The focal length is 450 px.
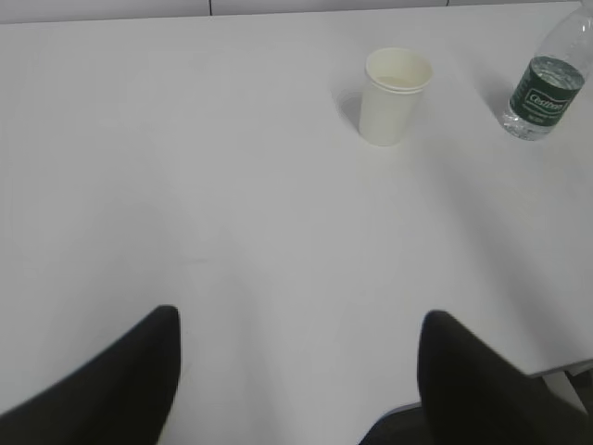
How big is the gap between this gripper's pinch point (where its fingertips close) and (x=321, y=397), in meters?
0.235

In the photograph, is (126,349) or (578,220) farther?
(578,220)

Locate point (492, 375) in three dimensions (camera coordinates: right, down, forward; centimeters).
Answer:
(3.7, 3.2, 8.6)

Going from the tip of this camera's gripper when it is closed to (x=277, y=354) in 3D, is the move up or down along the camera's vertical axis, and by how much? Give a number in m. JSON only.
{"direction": "down", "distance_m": 0.080}

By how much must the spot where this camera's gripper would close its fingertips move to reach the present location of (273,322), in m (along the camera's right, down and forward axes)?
(-0.020, 0.060, 0.243)

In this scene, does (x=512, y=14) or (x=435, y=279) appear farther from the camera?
(x=512, y=14)

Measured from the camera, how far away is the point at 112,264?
38.6cm

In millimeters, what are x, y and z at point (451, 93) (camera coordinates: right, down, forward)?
(193, -142, 571)

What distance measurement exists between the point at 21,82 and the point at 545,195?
23.12 inches

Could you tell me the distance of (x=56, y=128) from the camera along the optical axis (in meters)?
0.484

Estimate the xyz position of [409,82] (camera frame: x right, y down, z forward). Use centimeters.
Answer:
(11.8, -13.1, 47.9)

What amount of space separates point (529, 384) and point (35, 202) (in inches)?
17.35

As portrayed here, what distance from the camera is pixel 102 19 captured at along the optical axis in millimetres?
657

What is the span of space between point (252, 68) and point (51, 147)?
251mm

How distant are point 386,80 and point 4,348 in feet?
1.357

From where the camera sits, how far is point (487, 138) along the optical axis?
20.57 inches

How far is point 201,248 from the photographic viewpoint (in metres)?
0.402

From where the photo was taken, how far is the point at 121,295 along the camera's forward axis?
0.369 meters

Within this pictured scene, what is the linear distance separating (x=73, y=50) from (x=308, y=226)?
0.388m

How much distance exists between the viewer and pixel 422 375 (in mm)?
117

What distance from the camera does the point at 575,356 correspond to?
0.364 m

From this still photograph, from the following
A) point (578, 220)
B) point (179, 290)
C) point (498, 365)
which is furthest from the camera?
point (578, 220)

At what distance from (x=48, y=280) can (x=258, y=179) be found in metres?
0.203

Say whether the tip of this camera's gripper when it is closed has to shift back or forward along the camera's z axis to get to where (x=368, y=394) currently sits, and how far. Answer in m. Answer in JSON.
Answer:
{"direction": "forward", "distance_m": 0.213}

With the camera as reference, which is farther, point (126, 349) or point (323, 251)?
point (323, 251)

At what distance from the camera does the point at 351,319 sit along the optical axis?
1.214 ft

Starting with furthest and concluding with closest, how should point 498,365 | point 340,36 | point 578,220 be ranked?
point 340,36, point 578,220, point 498,365
